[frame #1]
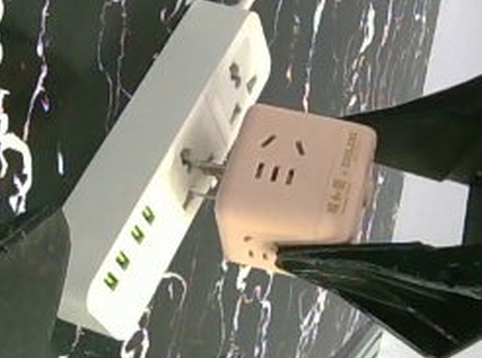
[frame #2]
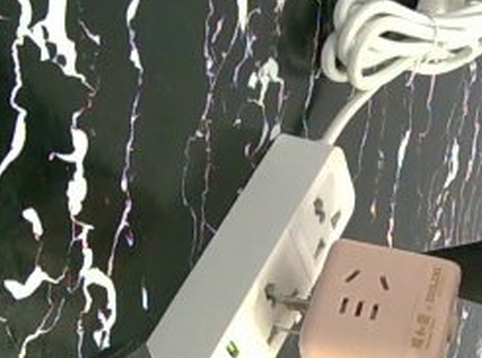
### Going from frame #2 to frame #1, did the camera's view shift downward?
yes

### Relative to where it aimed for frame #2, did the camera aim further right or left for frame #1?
right

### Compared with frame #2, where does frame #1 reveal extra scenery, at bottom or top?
bottom

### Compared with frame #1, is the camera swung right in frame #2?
no

